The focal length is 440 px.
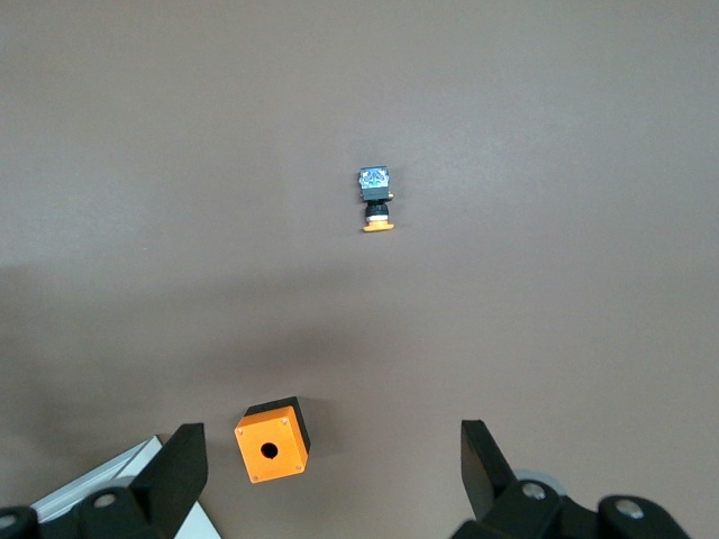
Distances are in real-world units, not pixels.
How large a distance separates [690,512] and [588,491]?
0.475 ft

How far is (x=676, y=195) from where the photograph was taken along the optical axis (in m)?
0.55

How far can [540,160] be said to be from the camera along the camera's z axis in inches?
21.60

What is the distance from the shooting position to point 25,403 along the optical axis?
0.62 m

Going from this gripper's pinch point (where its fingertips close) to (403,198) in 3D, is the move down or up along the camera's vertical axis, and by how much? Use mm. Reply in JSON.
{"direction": "up", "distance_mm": 154}

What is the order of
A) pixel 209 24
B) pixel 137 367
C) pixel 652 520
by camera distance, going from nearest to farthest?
pixel 652 520, pixel 209 24, pixel 137 367

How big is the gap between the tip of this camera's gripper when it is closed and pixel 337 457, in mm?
498

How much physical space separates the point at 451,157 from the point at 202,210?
0.33 metres

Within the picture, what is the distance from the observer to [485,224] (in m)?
0.56

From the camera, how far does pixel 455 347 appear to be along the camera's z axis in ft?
1.93

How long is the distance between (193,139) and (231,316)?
0.778 ft

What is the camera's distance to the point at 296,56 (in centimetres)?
54.1

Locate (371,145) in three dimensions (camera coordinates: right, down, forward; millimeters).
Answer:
(11, -160, 553)

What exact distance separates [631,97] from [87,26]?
68.9cm

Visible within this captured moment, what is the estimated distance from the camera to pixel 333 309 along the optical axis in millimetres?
586

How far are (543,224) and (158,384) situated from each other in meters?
0.57

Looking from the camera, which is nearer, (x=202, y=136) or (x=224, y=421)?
(x=202, y=136)

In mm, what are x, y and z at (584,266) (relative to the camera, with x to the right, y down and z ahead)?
(291, -6, 566)

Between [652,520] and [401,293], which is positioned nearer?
[652,520]

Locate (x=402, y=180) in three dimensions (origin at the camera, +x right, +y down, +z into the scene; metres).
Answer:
(0.052, -0.117, 0.558)

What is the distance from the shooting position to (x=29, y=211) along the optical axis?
1.905 feet

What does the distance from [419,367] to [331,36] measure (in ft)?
1.45

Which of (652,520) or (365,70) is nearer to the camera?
(652,520)

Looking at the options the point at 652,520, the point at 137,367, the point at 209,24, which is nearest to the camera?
the point at 652,520

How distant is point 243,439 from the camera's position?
0.55 metres

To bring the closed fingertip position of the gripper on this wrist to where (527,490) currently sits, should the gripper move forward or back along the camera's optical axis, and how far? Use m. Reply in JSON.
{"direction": "back", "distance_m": 0.059}

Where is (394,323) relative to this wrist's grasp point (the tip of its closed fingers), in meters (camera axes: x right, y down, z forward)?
(0.055, 0.011, 0.422)
